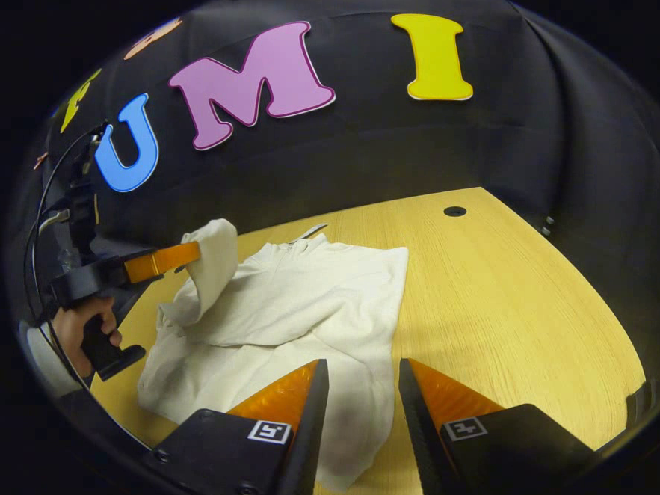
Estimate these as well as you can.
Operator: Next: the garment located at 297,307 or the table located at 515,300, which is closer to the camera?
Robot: the table
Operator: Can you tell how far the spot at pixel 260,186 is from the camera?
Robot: 25.7 centimetres
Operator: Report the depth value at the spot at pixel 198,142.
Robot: 20.3 centimetres
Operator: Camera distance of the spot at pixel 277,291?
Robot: 17.7 centimetres
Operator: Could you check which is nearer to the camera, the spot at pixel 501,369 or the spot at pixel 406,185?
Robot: the spot at pixel 501,369
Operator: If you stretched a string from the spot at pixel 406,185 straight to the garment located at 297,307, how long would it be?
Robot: 19.5 centimetres
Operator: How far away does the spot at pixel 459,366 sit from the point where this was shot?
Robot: 8.7 centimetres
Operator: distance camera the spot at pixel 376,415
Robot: 7.8 centimetres
